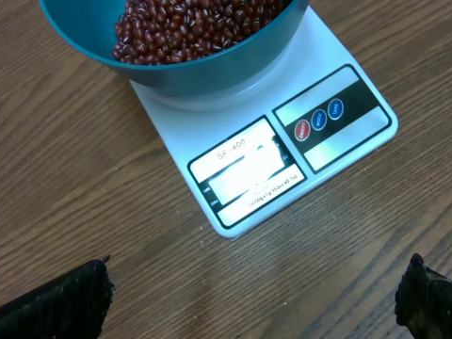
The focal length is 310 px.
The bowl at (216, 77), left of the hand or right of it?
left
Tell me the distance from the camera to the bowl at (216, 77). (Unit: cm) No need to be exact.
approx. 17 cm
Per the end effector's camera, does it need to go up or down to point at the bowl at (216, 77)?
up
